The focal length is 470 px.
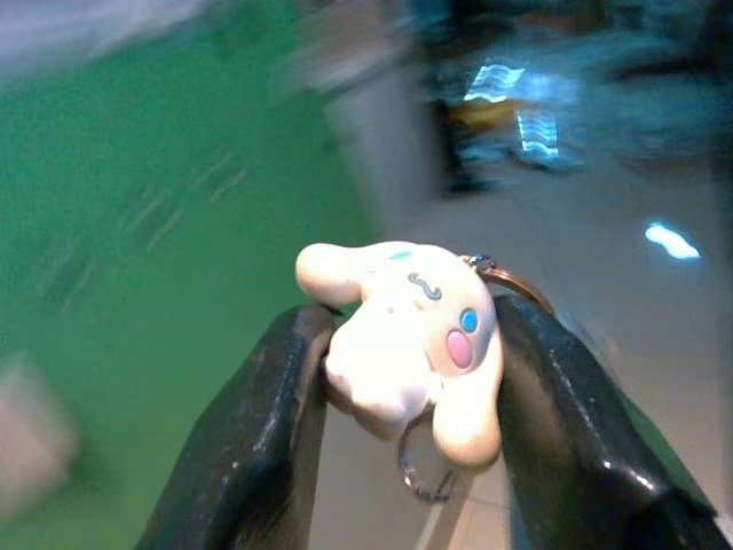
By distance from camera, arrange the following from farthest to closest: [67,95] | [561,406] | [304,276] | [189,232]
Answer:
[189,232], [67,95], [304,276], [561,406]

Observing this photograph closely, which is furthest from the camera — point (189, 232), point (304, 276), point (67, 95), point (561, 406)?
point (189, 232)

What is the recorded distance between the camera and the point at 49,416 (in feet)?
1.09

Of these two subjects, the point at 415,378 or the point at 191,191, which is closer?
the point at 415,378

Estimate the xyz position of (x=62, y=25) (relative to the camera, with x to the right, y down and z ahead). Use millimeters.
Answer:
(-232, -188, 352)

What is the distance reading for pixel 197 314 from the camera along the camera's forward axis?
1.466 ft

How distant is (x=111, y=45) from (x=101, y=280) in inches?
7.62

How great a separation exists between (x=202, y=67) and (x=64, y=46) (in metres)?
0.13

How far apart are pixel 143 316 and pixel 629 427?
408 mm

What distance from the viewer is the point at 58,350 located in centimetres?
34.0

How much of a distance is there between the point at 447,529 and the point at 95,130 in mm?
904

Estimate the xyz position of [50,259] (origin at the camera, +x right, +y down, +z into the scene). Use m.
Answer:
(-0.231, -0.011, 0.338)

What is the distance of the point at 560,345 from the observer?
7.5 cm

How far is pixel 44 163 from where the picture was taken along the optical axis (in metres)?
0.34

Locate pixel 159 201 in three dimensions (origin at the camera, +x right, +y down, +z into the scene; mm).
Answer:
(-186, -65, 415)

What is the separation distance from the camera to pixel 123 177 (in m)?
0.39

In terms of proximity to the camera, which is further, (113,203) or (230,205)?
(230,205)

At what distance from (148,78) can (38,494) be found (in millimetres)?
337

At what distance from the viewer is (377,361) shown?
0.08 meters

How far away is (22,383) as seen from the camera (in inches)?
12.56

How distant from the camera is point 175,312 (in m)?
0.43

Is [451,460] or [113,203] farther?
[113,203]
